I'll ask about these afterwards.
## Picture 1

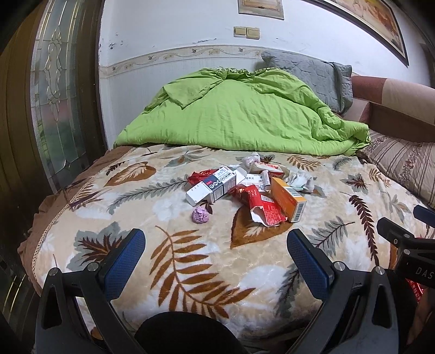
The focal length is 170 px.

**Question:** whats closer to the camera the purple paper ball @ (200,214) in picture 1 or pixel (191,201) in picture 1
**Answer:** the purple paper ball @ (200,214) in picture 1

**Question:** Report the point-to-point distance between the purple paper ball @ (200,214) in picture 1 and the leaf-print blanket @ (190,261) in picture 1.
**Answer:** 8.7 centimeters

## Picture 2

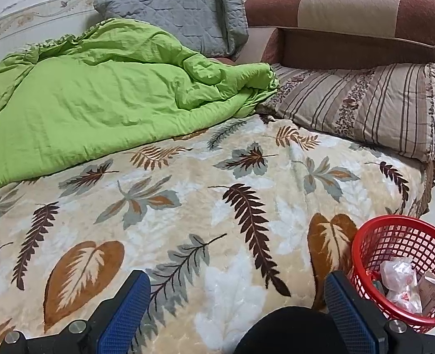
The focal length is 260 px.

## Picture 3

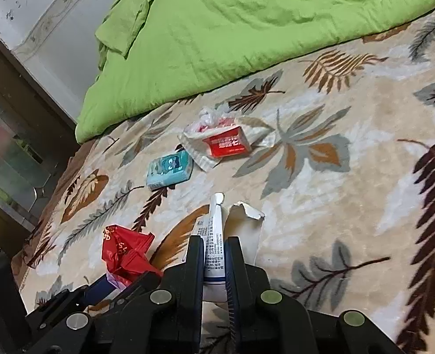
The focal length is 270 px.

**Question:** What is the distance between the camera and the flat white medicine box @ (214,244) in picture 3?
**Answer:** 11.7 centimeters

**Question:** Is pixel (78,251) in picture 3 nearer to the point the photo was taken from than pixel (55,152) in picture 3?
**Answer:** yes

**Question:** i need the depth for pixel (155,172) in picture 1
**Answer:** 47.8 centimeters

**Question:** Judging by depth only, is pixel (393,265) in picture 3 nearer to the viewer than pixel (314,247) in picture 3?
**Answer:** yes

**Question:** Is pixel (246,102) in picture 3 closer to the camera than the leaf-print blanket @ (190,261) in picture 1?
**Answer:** no

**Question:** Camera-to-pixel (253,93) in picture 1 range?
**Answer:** 78.9 centimeters

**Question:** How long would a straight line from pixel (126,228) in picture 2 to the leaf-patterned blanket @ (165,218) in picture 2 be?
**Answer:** 6.5 centimeters

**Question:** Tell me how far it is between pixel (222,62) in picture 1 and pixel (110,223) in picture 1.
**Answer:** 105.5 centimeters

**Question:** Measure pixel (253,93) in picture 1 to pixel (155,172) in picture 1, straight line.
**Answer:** 65.9 centimeters

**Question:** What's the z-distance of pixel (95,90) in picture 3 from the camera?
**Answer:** 75.7 centimeters

